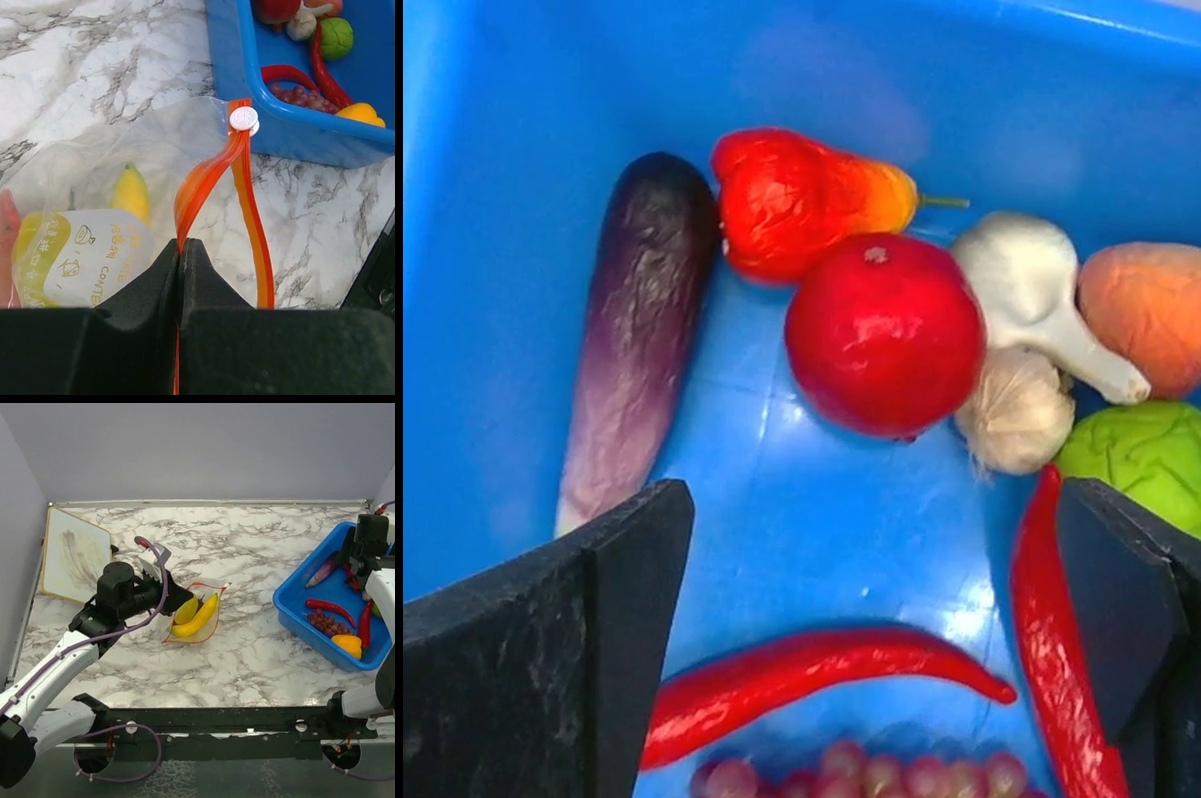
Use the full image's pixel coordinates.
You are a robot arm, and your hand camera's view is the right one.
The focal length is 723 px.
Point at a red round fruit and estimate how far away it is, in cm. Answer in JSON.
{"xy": [884, 332], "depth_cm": 23.6}
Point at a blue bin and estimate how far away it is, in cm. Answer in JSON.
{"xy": [1196, 100], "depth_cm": 21.5}
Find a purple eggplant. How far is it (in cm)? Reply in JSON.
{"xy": [635, 317], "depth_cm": 25.5}
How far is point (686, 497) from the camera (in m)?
0.147
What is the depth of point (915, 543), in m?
0.303
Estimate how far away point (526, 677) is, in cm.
8.3
